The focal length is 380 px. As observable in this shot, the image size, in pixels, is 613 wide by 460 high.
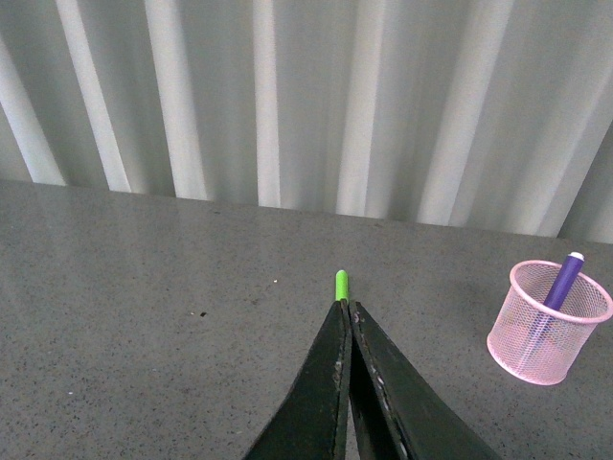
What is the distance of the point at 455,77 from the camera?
54.8cm

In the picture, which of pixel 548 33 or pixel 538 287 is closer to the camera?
pixel 538 287

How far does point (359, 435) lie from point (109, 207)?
0.699 meters

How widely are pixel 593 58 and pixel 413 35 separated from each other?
0.242 metres

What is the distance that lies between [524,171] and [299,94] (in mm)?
394

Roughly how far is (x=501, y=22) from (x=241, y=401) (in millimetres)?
541

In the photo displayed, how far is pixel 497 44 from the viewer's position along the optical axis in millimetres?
498

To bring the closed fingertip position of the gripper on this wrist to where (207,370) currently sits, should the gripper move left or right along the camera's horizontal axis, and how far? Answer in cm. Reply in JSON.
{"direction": "left", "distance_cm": 10.9}

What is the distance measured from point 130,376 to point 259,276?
0.659 ft

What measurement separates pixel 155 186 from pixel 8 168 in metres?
0.303

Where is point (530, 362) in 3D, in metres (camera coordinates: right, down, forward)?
(0.224, 0.128, 0.380)

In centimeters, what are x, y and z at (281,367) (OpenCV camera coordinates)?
(-2.6, 13.5, 39.1)

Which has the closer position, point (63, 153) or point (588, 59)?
point (588, 59)

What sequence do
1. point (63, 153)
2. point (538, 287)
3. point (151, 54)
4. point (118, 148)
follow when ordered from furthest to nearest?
point (63, 153), point (118, 148), point (151, 54), point (538, 287)

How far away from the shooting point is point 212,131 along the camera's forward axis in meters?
0.649

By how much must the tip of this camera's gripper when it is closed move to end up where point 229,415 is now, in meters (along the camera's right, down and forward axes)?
(-0.078, 0.141, 0.241)

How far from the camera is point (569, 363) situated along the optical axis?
380mm

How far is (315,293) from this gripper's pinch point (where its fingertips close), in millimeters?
396

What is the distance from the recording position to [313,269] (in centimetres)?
54.0

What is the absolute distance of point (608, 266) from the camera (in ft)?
1.909

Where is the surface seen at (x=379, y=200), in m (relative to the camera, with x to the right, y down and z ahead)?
(0.128, -0.061, 0.669)

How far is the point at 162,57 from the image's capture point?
22.26 inches

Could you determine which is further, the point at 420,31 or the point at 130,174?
the point at 130,174

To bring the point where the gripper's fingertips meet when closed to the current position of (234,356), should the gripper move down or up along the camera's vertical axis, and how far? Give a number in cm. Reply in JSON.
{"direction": "down", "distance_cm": 10.6}

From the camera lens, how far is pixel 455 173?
2.010 feet

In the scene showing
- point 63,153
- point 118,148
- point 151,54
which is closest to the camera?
point 151,54

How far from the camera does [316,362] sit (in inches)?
2.91
